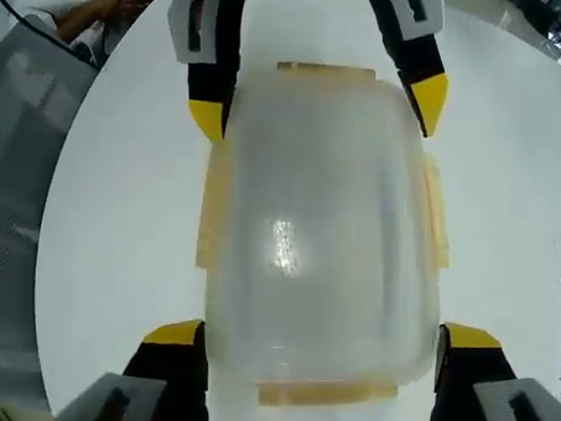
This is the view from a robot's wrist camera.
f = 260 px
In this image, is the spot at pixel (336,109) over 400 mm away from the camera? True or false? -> False
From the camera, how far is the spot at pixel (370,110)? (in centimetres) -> Its depth is about 14.7 cm.
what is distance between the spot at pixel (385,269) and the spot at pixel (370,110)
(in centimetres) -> Just about 9.6 cm.
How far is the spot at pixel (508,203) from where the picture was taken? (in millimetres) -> About 186 mm.
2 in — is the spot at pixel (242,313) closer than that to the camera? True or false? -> False
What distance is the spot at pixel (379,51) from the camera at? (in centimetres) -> It's about 24.3 cm away.
